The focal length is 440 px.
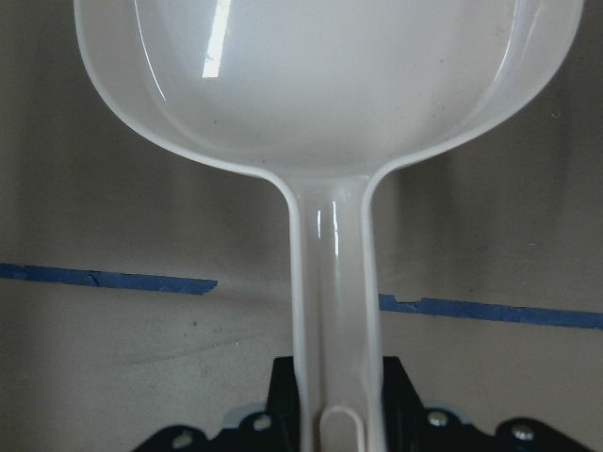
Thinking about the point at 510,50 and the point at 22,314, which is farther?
the point at 22,314

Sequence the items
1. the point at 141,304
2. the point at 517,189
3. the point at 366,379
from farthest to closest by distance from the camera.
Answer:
the point at 141,304 → the point at 517,189 → the point at 366,379

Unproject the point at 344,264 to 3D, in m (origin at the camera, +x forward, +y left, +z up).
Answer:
(0.153, -0.014, -0.013)

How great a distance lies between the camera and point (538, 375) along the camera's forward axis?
265mm

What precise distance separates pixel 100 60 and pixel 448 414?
187 millimetres

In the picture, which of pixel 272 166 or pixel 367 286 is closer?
pixel 367 286

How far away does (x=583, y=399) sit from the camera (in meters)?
0.26

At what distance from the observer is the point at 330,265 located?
15.3 cm

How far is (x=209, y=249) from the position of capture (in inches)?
10.84

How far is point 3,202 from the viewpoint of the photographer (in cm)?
28.4

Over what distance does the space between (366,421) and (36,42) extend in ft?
0.95

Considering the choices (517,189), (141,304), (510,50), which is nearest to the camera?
(510,50)

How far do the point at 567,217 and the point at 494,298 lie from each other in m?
0.06

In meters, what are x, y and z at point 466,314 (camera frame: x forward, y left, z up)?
(0.265, -0.099, -0.053)

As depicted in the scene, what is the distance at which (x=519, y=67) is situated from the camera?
19.1 centimetres

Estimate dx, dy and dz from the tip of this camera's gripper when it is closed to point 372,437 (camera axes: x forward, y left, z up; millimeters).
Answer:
(-24, -10, -8)

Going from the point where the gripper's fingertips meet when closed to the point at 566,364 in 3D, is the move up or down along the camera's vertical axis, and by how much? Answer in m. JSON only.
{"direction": "down", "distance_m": 0.026}

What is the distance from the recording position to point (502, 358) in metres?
0.27

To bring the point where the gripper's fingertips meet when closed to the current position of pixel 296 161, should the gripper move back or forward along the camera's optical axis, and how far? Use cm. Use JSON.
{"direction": "forward", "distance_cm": 5.8}

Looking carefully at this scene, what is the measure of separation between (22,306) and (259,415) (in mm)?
248

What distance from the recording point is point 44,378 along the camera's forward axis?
293 mm

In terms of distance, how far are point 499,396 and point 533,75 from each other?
0.630 ft

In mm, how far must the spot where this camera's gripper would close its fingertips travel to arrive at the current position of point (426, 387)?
135

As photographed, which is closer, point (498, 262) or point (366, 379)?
point (366, 379)

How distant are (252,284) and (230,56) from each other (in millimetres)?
134

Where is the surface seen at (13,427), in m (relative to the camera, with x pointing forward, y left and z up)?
(0.298, 0.199, -0.138)

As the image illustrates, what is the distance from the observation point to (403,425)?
0.12 metres
